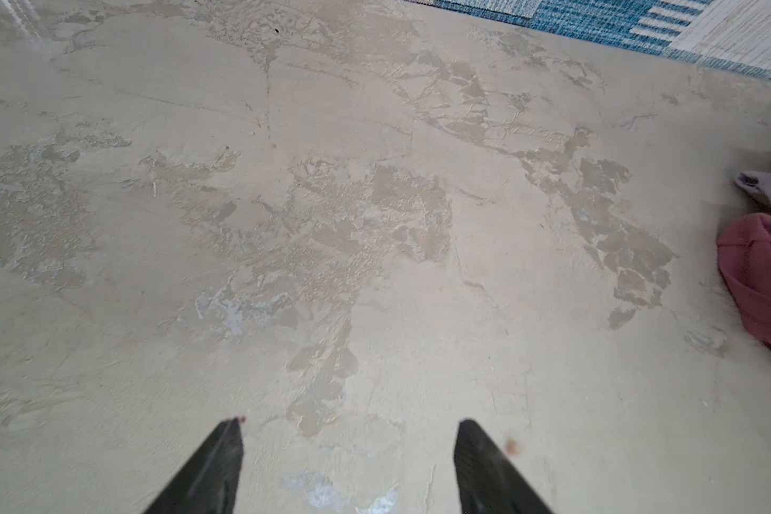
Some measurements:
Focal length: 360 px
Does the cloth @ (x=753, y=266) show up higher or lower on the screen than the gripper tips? Higher
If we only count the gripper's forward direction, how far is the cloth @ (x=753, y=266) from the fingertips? 21.7 centimeters
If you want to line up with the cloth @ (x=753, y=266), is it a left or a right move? Right
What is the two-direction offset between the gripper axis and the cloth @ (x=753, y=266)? 37.9 centimeters right / 8.3 centimeters down
